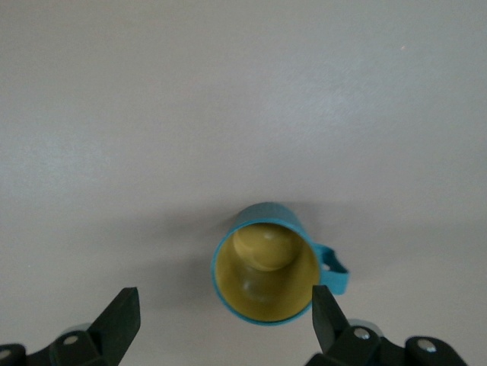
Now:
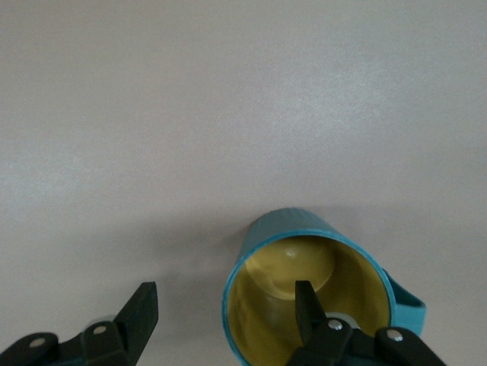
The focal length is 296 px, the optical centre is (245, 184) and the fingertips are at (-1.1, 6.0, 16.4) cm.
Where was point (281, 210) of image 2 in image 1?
[262, 203]
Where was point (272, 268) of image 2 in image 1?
[253, 245]
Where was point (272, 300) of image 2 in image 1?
[251, 270]
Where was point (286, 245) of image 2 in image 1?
[264, 230]
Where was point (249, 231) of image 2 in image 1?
[237, 217]
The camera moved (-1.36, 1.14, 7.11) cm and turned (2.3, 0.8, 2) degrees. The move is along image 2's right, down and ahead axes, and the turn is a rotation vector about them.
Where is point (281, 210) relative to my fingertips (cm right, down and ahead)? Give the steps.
In image 1: (262, 203)
Lens distortion: small
Without the rotation = (262, 203) rotated by (-2.3, -0.8, -2) degrees = (259, 214)
Shift in x = 259 - 281 = -22 px
Pixels from centre = 259 - 245 = 14 px
Depth = (focal length · move right - pixels from centre · move ahead) / shift = (296 · (-1.36) - 14 · 7.11) / (-22) = (-402.56 - 99.54) / (-22) = -502.1 / (-22) = 22.8 cm
Right of the camera = (x - centre x) · depth / focal length = (281 - 245) · 22.8 / 296 = 2.8 cm
Down from the camera = (y - centre y) · depth / focal length = (210 - 184) · 22.8 / 296 = 2.0 cm
Offset = (right, down, depth) - fingertips = (2.8, 2.0, 22.8) - (-1.1, 6.0, 16.4) = (3.9, -4.0, 6.4) cm
If I closed now, would that point be between the fingertips? no
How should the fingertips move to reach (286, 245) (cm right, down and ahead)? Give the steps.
In image 1: (264, 230)
Lens distortion: small
Without the rotation = (264, 230) rotated by (-2.3, -0.8, -2) degrees = (262, 242)
Shift in x = 262 - 286 = -24 px
Pixels from centre = 262 - 245 = 17 px
Depth = (focal length · move right - pixels from centre · move ahead) / shift = (296 · (-1.36) - 17 · 7.11) / (-24) = (-402.56 - 120.87) / (-24) = -523.43 / (-24) = 21.8 cm
Right of the camera = (x - centre x) · depth / focal length = (286 - 245) · 21.8 / 296 = 3.0 cm
Down from the camera = (y - centre y) · depth / focal length = (245 - 184) · 21.8 / 296 = 4.5 cm
Offset = (right, down, depth) - fingertips = (3.0, 4.5, 21.8) - (-1.1, 6.0, 16.4) = (4.1, -1.5, 5.4) cm
If I closed now, would that point be between the fingertips? no
